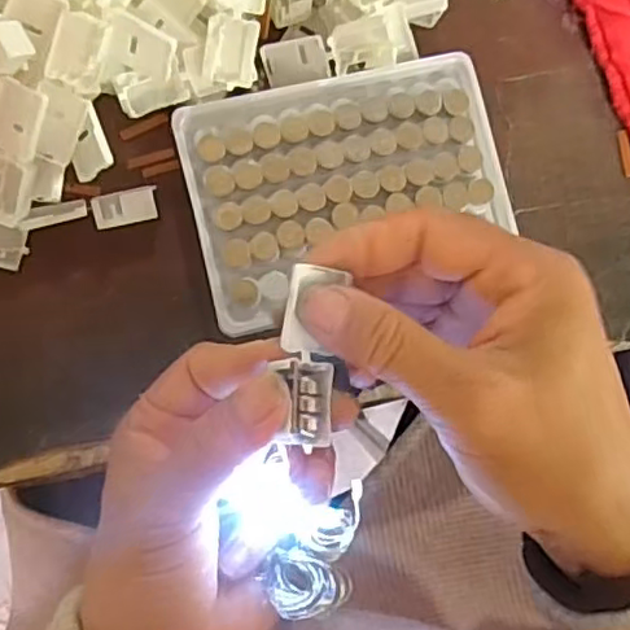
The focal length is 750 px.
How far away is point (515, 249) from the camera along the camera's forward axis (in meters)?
0.225

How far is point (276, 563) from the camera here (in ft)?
0.828

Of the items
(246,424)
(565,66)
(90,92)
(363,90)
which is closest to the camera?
(246,424)

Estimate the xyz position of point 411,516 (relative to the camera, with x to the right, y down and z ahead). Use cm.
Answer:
(5.0, 10.4, 39.4)

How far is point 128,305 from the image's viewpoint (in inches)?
12.49

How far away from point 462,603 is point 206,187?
0.240 m

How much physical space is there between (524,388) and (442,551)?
0.204 m

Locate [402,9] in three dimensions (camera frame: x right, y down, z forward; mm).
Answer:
(36, -127, 309)

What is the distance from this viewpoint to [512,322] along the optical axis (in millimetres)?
223

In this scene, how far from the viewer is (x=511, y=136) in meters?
0.343

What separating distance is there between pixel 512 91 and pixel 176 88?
0.509 ft

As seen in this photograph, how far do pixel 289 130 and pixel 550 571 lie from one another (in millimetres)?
193

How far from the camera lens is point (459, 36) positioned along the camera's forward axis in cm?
34.1

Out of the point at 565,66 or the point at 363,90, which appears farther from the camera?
the point at 565,66

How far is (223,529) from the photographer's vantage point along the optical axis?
24.7 cm

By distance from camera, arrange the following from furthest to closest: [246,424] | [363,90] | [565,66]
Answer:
1. [565,66]
2. [363,90]
3. [246,424]

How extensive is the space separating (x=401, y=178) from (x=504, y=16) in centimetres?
10.4

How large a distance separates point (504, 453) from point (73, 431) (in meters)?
0.182

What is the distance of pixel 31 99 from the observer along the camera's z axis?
0.274m

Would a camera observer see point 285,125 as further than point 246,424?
Yes

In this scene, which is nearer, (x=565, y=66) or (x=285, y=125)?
(x=285, y=125)

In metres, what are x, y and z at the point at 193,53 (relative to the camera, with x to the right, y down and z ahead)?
(-0.048, -0.104, 0.294)

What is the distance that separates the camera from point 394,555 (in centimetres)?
39.3
